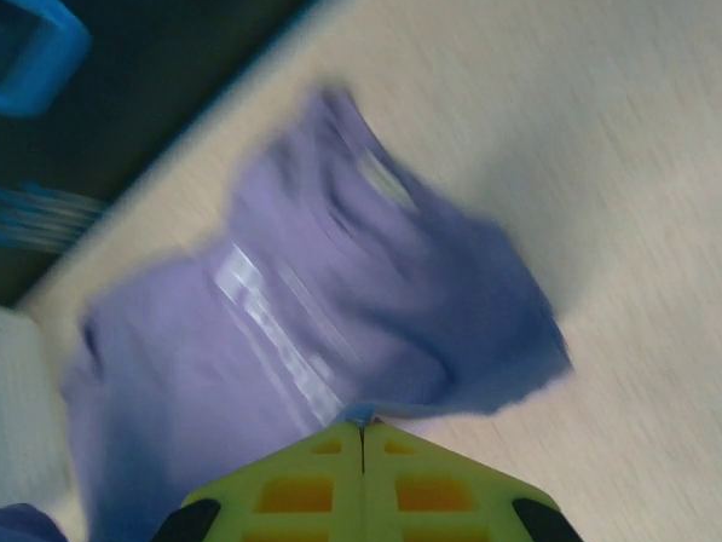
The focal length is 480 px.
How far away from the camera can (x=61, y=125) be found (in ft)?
1.556

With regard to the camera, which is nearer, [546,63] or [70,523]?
[546,63]

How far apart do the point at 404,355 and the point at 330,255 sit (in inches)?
4.29

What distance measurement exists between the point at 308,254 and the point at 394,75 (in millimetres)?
168

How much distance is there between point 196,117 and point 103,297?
26.3cm

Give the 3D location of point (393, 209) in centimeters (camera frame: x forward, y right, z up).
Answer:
(37.9, 2.6, 4.9)

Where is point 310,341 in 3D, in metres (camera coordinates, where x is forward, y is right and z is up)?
(0.411, -0.044, -0.061)

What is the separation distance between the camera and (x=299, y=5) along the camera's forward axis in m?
0.446

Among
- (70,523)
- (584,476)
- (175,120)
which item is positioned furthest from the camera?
(70,523)

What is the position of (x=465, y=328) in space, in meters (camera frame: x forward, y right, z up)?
(0.328, 0.072, -0.040)

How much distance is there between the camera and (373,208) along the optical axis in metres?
0.389

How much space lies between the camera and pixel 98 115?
0.479 metres

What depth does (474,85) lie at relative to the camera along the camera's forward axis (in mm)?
353

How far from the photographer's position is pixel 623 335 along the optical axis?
11.23 inches

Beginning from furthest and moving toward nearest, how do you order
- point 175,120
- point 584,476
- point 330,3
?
point 175,120 → point 330,3 → point 584,476

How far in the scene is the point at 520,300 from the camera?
0.313 metres

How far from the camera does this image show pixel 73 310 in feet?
2.110

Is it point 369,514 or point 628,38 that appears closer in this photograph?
point 369,514

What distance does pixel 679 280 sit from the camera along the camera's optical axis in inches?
10.74

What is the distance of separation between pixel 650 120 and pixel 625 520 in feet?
0.787

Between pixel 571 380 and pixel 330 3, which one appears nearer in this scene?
pixel 571 380

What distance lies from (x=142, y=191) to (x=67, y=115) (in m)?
0.128

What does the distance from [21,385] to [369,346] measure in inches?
20.65
